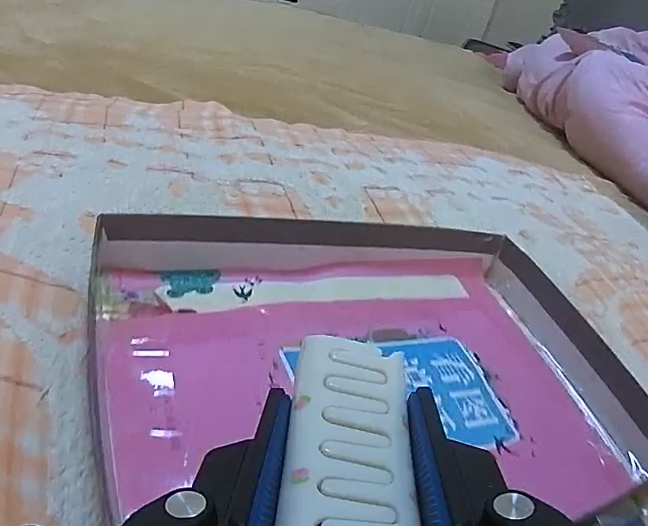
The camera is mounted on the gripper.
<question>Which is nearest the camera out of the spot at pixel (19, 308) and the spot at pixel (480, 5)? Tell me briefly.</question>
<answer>The spot at pixel (19, 308) is closer.</answer>
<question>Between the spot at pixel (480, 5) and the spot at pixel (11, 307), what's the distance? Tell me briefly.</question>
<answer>Estimated: 118.9 in.</answer>
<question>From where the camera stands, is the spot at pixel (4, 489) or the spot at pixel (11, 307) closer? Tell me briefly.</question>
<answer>The spot at pixel (4, 489) is nearer the lens.</answer>
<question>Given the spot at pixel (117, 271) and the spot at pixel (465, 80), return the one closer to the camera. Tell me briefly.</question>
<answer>That's the spot at pixel (117, 271).</answer>
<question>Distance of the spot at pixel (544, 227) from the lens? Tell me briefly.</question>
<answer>About 20.8 in.</answer>
